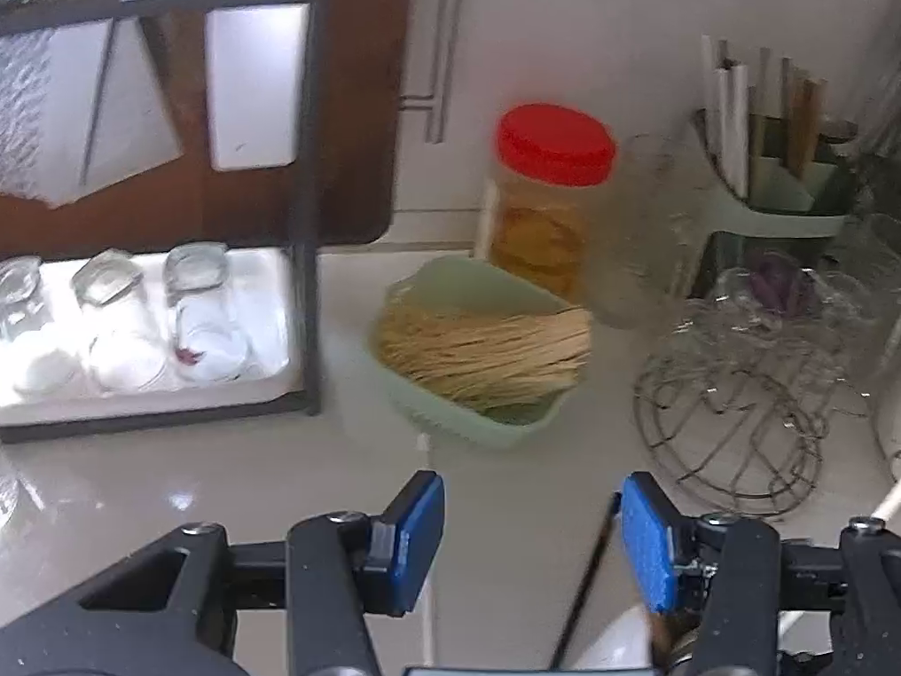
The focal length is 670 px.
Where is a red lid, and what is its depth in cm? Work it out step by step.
Location: (543, 142)
Endpoints: (497, 129), (612, 160)
Apparent span = √((612 - 497)² + (160 - 129)²) = 119 px
Actual span ≈ 8.7 cm
Depth = focal length × actual span / apparent span = 670 × 8.7 / 119 = 49.0 cm
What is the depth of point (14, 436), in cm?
35.7
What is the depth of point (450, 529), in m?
0.418
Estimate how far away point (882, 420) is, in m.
0.561
